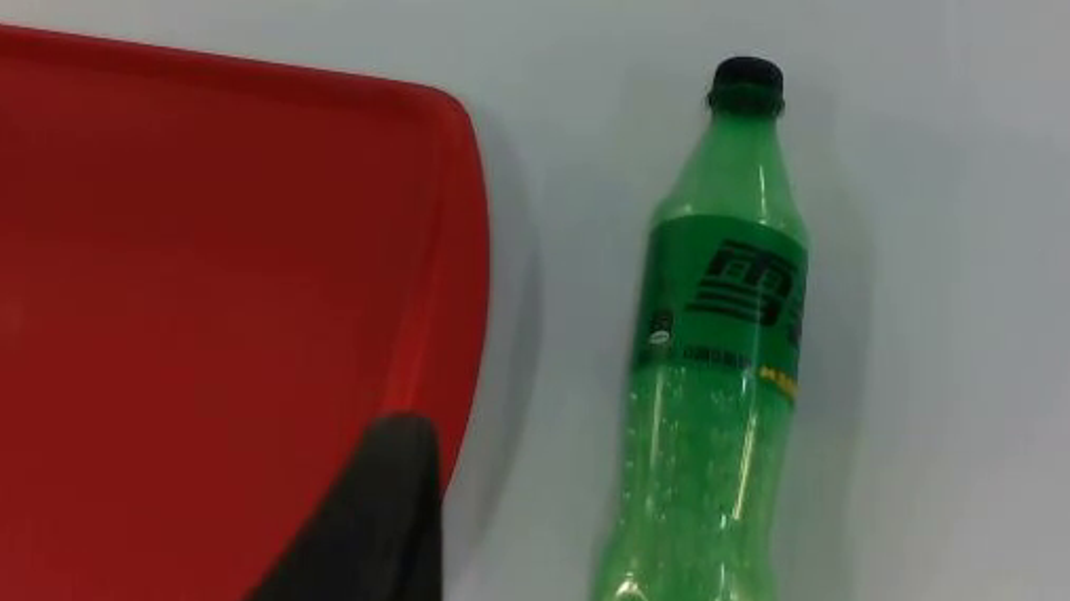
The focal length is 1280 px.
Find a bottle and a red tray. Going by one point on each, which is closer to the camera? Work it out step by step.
Bottle: at (720, 304), depth ≈ 45.9 cm
Red tray: at (134, 281), depth ≈ 53.1 cm
Compare the depths: 45.9 < 53.1
Answer: bottle
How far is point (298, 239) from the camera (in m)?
0.538
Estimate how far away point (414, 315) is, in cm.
51.8
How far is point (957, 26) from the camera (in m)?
0.583
